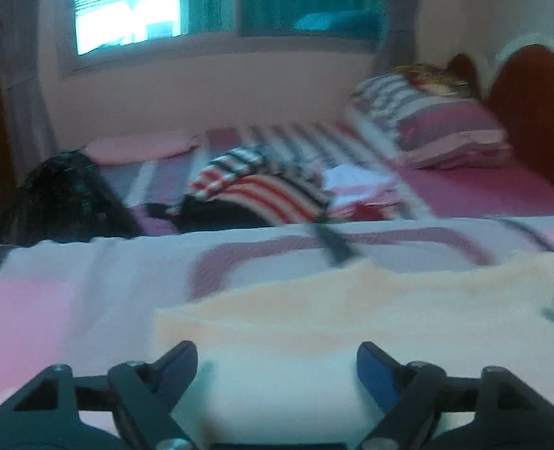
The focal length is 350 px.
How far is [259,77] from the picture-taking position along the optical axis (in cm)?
161.2

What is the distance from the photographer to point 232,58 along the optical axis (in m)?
1.550

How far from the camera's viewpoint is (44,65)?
131.7 cm

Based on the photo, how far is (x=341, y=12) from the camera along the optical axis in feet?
5.391

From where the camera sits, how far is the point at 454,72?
1607 millimetres

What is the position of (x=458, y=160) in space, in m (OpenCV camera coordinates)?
(0.678, -0.259, 1.179)

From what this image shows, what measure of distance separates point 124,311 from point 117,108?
159.5cm

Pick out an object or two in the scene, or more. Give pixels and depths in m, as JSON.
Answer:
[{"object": "dark bag", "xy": [66, 199], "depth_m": 0.578}]

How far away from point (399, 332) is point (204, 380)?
0.119 m

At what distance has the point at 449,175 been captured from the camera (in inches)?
45.35

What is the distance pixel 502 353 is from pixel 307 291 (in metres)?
0.138

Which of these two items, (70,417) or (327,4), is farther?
(327,4)

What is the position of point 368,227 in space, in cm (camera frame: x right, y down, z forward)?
(8.4, 0.1, 31.3)

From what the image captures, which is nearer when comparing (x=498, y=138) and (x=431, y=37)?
(x=498, y=138)

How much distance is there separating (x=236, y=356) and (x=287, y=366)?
1.15 inches

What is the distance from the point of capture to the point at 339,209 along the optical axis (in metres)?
0.835

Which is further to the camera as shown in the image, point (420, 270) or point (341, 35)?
point (341, 35)

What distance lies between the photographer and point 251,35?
1.550 m
